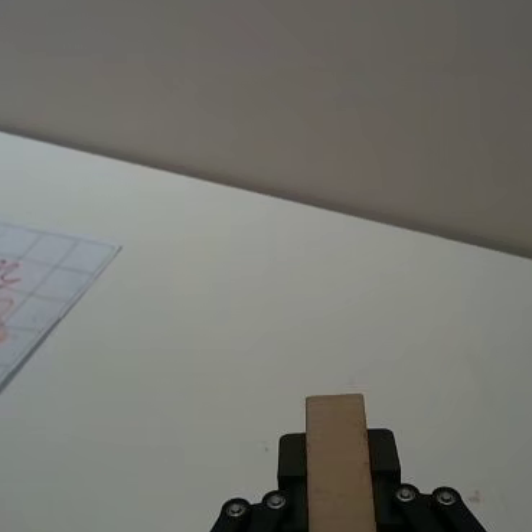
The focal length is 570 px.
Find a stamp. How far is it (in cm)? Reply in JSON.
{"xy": [338, 475], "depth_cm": 14.9}
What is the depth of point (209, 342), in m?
0.32
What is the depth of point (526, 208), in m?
0.45
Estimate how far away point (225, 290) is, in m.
0.35
